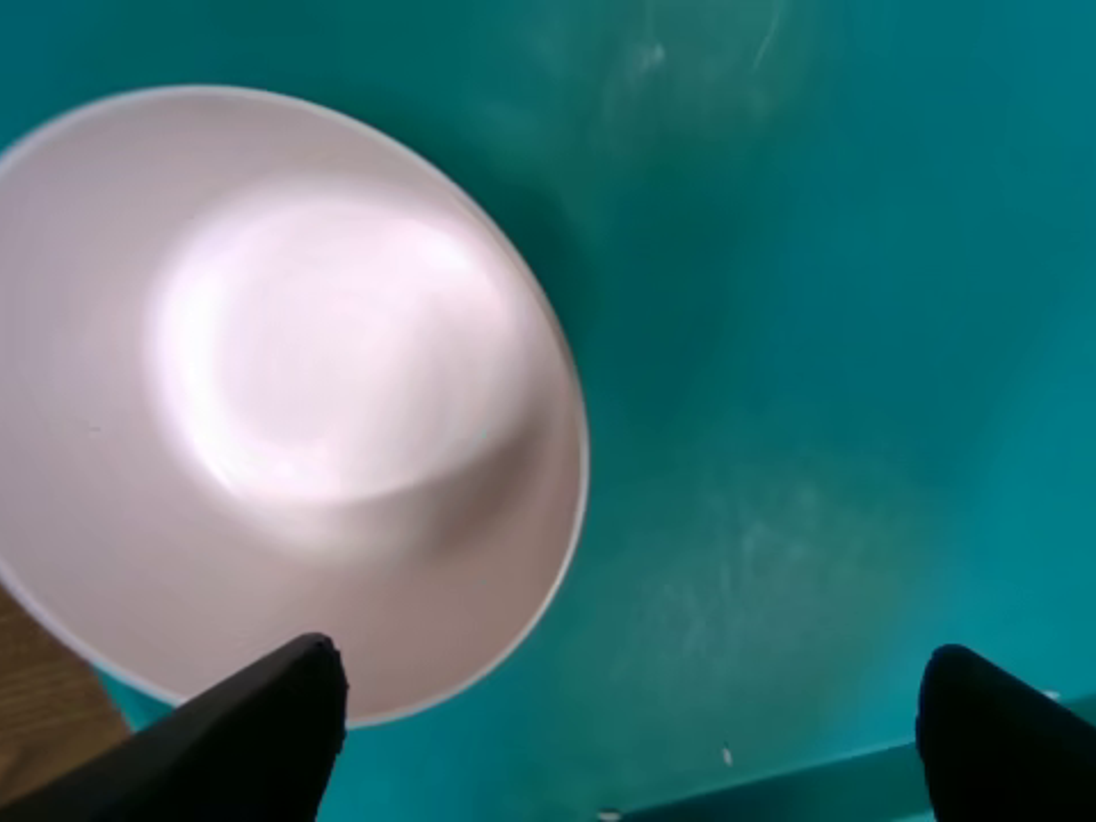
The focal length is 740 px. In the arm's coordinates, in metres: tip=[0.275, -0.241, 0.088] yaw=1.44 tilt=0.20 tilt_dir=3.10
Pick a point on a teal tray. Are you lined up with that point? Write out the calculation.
Teal tray: at (923, 236)
Going straight down, the gripper lands at: (639, 458)
Gap right in the image ≈ 0.063 m
Gap up in the image ≈ 0.054 m
Image right, in the arm's axes = (cos(yaw), sin(yaw)) = (cos(1.44), sin(1.44)) = (0.130, 0.991)
Image up, in the arm's axes = (-sin(yaw), cos(yaw)) = (-0.991, 0.130)
Move = gap right × image right + gap up × image up = 0.063 × (0.130, 0.991) + 0.054 × (-0.991, 0.130) = (-0.045, 0.069) m
Goal = tip + move = (0.275, -0.241) + (-0.045, 0.069) = (0.230, -0.172) m
Length of the move = √((-0.045)² + 0.069²) = 0.082 m
Lined up (within 0.02 m)? 0.082 ≥ 0.02, so no
